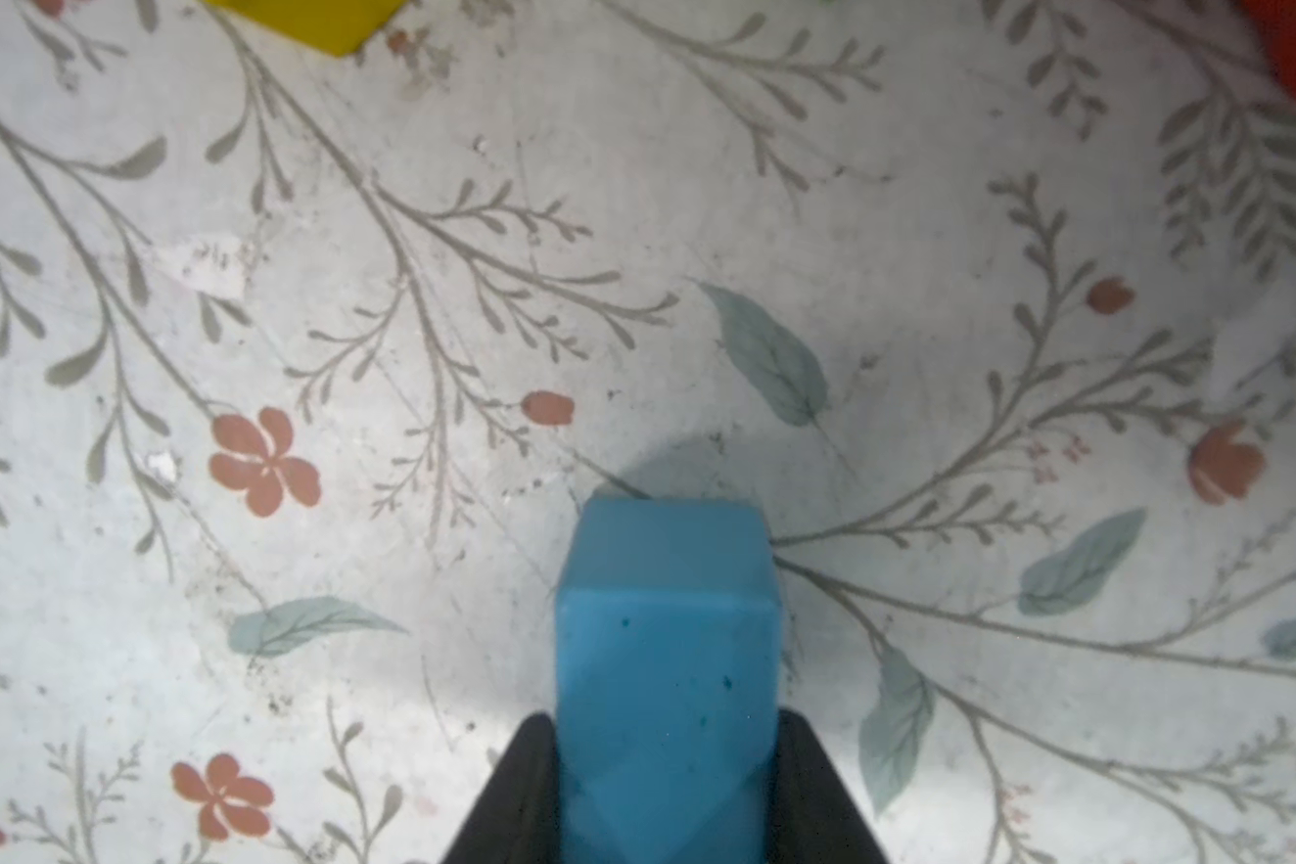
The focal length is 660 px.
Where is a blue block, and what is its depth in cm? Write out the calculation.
Location: (671, 587)
Endpoints: (558, 737), (775, 737)
Span in the image = 775 − 558 = 217 px
Physical span ≈ 2.7 cm
Depth = focal length × physical span ÷ span in the image = 660 × 2.7 ÷ 217 = 8.2 cm
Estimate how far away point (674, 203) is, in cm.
9.8
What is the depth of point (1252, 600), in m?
0.108
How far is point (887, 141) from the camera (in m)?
0.095
